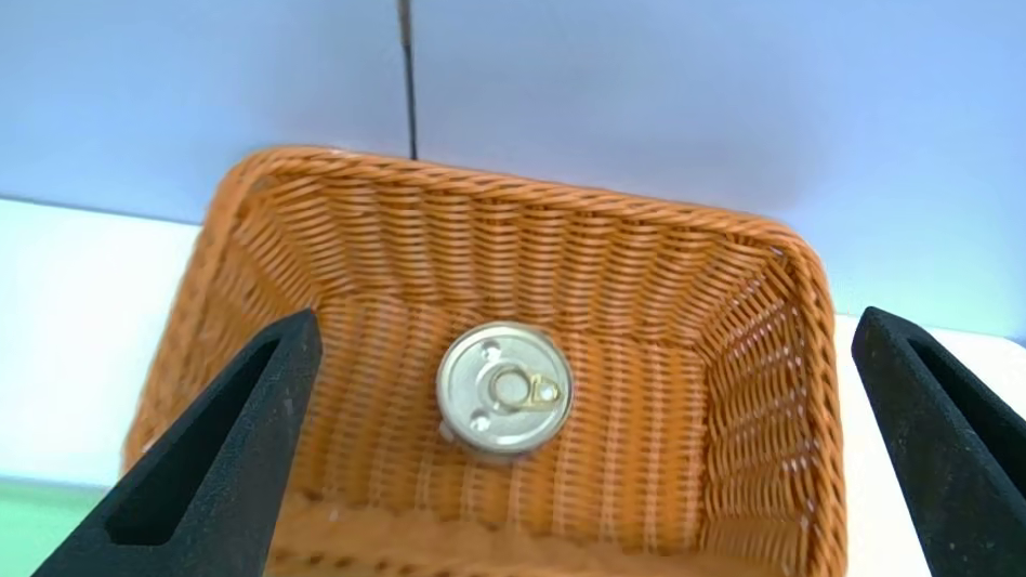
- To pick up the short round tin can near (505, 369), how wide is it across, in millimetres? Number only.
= 66
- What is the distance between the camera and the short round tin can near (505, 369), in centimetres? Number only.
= 34.9
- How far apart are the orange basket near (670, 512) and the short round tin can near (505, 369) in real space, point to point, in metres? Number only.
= 0.113
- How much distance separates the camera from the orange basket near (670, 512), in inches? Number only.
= 14.3
